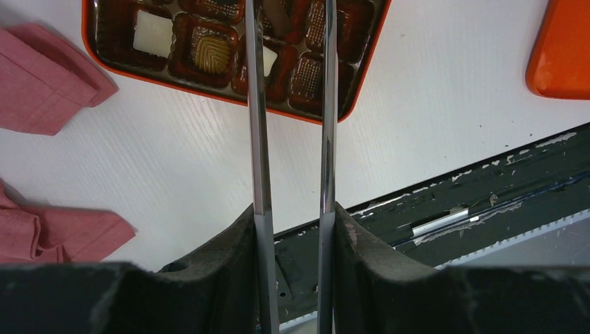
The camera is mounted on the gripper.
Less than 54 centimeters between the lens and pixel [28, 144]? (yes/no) yes
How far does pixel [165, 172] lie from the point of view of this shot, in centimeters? ~27.9 centimeters
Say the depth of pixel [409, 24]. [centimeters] ~26.2 centimeters
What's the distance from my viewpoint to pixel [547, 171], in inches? ~13.5 inches
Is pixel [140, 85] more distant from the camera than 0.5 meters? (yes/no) no
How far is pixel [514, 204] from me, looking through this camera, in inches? ~13.8 inches
